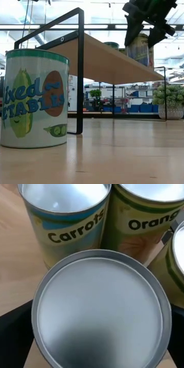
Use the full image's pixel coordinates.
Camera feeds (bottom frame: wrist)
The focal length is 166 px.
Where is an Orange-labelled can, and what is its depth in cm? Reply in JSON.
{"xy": [152, 215], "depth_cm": 12.7}
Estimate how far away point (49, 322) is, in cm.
8.2
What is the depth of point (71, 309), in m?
0.084
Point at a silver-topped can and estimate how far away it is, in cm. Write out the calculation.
Pixel: (101, 309)
Edges: (32, 308), (170, 308)
Apparent size = 170 - 32 = 138 px
True size ≈ 7.0 cm
Depth = focal length × true size / apparent size = 166 × 7.0 / 138 = 8.4 cm
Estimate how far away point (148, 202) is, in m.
0.118
